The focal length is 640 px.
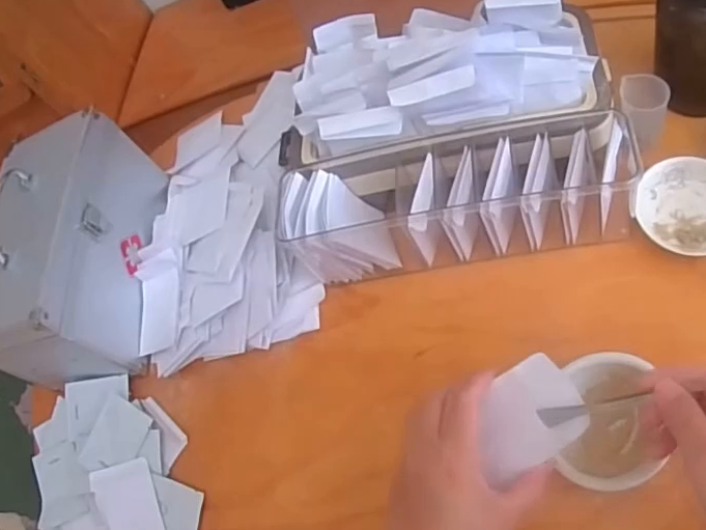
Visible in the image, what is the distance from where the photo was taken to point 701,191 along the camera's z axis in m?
0.484

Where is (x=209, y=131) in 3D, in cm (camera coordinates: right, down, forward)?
(-17.0, -15.5, 71.8)

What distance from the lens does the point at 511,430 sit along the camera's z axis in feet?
1.228

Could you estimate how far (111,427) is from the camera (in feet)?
1.868

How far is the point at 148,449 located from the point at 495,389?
347mm

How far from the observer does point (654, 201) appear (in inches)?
19.34

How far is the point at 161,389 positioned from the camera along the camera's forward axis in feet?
1.969

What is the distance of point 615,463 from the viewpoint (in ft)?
1.335

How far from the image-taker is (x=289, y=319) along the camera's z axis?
0.567m

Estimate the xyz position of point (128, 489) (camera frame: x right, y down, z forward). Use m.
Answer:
(-0.221, 0.196, 0.550)

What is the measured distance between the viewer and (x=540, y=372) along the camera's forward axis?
0.378m

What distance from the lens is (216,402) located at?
57.4 centimetres

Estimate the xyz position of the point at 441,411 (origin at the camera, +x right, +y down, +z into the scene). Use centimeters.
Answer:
(5.2, 8.7, 37.2)

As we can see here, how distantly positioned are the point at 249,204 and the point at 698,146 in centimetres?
41.1
